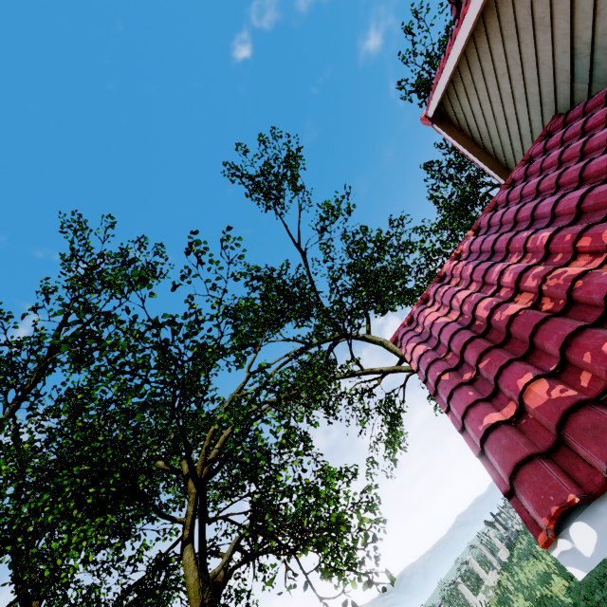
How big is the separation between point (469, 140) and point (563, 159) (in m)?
3.99

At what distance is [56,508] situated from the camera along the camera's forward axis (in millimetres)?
6574

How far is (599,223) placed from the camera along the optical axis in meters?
3.25

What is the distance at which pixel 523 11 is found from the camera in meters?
4.44

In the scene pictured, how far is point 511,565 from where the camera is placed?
20.0m

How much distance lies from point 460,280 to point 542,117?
3.77 m

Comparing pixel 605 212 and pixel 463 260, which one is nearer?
pixel 605 212

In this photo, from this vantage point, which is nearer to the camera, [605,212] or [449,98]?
[605,212]

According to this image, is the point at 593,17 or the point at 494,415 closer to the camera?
the point at 494,415

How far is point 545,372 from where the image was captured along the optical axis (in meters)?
2.77

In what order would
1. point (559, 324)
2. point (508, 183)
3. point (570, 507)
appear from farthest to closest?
point (508, 183) → point (559, 324) → point (570, 507)

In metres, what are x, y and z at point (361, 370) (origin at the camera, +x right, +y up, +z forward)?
(4.59, -5.26, 23.86)

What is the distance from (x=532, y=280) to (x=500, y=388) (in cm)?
138

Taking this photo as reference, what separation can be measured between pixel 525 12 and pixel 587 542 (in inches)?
253

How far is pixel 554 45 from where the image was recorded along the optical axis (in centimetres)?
461

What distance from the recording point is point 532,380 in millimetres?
2770

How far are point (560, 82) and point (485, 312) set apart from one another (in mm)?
4402

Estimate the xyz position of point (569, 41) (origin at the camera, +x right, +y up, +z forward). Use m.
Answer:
(3.88, 3.82, 4.42)

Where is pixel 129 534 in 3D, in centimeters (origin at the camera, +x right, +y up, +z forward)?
(-569, -756, 993)

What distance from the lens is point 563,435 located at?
90.5 inches

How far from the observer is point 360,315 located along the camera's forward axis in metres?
21.5

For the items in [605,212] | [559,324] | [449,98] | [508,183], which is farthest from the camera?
[449,98]

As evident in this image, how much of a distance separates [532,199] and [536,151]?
5.23ft
